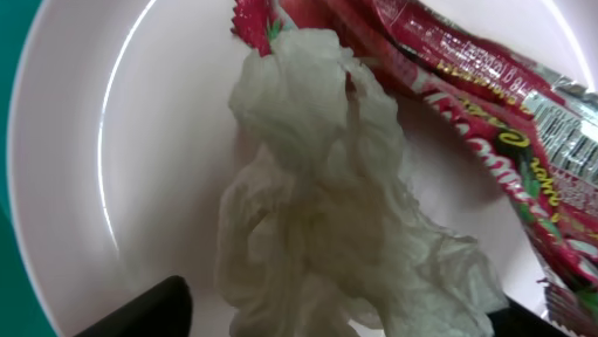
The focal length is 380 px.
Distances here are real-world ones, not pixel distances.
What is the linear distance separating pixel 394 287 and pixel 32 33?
0.107 metres

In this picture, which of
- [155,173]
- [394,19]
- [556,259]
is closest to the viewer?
[556,259]

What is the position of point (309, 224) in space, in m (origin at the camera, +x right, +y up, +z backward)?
(0.002, -0.012, -0.085)

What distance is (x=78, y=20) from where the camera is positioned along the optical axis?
0.344 ft

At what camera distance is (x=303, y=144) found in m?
0.084

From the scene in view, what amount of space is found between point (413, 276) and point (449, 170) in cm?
5.4

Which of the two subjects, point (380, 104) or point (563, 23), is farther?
point (563, 23)

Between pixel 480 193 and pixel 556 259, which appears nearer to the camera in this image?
pixel 556 259

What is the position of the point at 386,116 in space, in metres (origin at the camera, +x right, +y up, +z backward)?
(0.019, 0.011, -0.082)

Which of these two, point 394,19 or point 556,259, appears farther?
point 394,19

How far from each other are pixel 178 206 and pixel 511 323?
93mm

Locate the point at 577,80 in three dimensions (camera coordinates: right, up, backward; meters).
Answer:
(0.083, 0.026, -0.106)

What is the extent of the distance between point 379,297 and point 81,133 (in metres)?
0.093

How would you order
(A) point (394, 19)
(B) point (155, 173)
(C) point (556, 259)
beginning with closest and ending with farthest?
1. (C) point (556, 259)
2. (A) point (394, 19)
3. (B) point (155, 173)

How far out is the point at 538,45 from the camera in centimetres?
10.7

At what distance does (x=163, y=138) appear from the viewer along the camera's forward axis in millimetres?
118

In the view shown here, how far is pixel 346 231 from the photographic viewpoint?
0.081 meters

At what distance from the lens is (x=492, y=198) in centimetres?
11.3

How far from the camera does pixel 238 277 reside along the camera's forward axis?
0.088m

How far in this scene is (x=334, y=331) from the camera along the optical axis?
83 millimetres

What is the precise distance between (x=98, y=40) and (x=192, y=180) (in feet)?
0.153

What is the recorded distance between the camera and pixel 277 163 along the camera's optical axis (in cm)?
8.7

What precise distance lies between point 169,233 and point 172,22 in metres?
0.063
